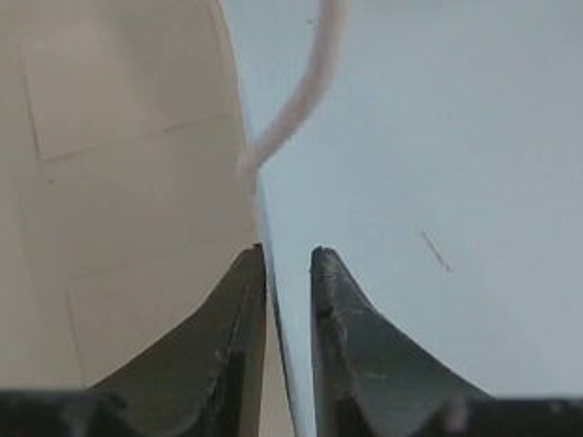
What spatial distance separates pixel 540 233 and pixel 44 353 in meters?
0.268

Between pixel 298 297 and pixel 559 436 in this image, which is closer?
pixel 559 436

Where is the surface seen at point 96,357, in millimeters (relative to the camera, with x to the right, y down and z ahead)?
(-101, 72, 384)

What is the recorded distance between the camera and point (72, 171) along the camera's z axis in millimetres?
394

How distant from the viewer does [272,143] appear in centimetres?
39.6

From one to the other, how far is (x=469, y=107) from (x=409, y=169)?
0.157 feet

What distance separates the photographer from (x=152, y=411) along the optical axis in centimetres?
7.4

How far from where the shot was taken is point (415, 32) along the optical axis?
1.326 ft

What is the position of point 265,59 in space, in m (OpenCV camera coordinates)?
(-0.015, -0.089, 0.406)

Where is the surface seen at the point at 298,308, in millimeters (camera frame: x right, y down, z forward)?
(4, 47, 391)

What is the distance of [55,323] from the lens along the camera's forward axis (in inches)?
15.17

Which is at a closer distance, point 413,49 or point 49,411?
point 49,411

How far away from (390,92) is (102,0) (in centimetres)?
16.8

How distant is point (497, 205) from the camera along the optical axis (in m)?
0.391

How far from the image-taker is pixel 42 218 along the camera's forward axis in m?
0.392

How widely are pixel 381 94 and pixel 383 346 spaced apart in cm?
31.9

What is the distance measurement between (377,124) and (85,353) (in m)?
0.197

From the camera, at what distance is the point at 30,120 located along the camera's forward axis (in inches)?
15.59

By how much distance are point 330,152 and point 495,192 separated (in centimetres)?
9.1

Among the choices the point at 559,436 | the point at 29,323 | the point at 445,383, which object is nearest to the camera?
the point at 559,436

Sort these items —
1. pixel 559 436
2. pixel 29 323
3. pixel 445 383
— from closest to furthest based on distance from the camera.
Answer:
1. pixel 559 436
2. pixel 445 383
3. pixel 29 323

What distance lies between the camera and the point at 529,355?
15.01 inches

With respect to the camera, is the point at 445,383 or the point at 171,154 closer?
the point at 445,383
